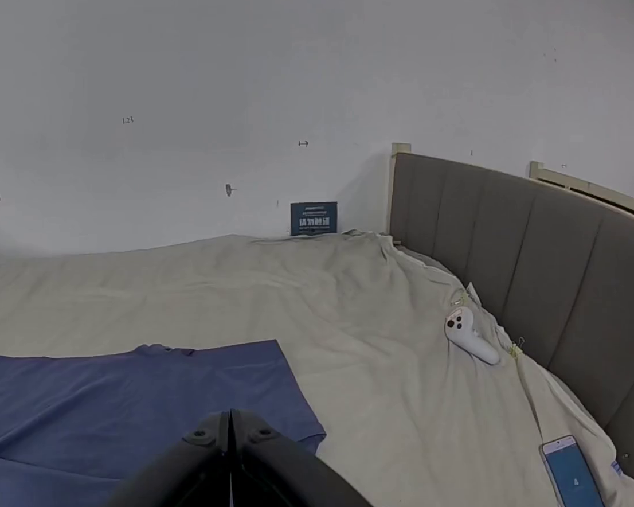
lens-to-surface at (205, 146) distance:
1032 millimetres
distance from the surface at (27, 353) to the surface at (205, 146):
845 millimetres
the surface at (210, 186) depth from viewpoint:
1082 millimetres
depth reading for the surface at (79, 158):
912 millimetres
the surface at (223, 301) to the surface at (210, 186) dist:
552 millimetres
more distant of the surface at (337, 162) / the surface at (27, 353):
the surface at (337, 162)
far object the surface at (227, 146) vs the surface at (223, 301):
the surface at (227, 146)
